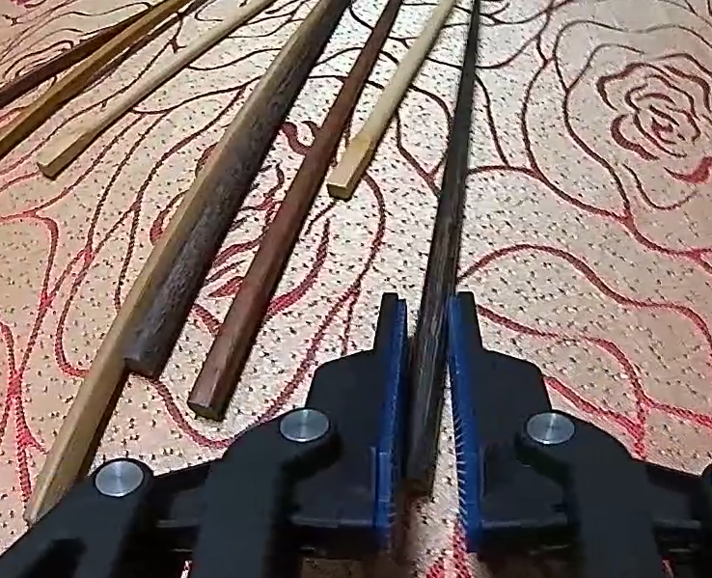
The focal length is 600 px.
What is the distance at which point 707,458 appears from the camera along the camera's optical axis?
0.11m

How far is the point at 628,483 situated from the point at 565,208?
100mm

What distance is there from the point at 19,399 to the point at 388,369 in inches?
3.74

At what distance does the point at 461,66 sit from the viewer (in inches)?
7.98

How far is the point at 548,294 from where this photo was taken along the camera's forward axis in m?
0.14

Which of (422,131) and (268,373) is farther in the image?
(422,131)

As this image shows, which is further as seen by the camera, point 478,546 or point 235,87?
point 235,87

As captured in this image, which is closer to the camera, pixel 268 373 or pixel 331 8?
pixel 268 373

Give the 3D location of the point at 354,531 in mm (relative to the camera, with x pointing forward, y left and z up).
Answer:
(73, 1, -32)

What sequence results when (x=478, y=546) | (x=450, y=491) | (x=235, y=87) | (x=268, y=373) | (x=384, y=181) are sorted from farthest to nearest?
(x=235, y=87) > (x=384, y=181) > (x=268, y=373) > (x=450, y=491) > (x=478, y=546)

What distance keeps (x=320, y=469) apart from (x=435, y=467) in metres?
0.04

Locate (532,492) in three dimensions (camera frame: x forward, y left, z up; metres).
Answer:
(0.076, -0.023, -0.029)

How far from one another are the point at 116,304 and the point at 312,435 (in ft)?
0.28

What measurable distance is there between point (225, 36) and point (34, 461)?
0.18 metres

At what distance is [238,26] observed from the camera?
236 millimetres

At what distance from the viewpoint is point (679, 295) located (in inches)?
5.21

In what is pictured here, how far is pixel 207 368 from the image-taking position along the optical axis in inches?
5.15

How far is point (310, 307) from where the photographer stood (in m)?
0.14

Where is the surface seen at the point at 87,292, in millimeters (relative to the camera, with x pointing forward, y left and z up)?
(150, 73, -4)

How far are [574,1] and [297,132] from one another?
14.8 centimetres

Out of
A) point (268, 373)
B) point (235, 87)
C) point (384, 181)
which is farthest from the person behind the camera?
point (235, 87)

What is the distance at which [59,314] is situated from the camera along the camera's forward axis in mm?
146

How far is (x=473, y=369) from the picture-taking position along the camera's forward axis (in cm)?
10.1
